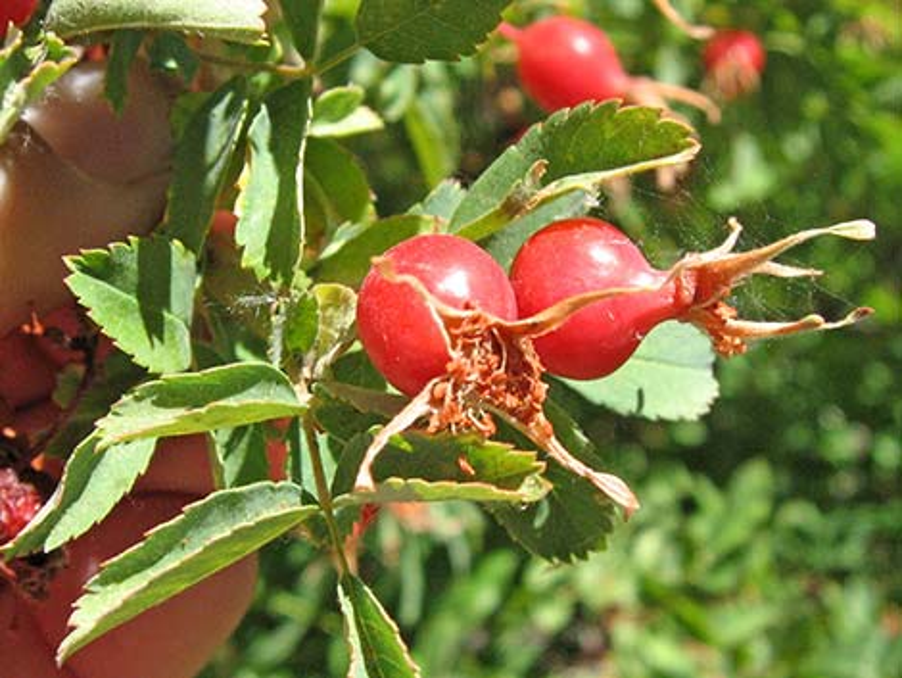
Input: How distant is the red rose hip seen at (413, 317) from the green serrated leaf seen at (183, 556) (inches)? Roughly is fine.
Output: Looks like 1 in.
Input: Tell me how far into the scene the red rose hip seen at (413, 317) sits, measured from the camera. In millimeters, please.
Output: Depth: 181 mm.
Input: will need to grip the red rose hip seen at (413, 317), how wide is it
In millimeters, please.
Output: That'd be about 13 mm.
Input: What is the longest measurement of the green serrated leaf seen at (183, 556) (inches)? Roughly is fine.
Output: 1 in or so.
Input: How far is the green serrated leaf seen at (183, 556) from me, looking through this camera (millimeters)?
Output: Roughly 181 mm from the viewpoint.
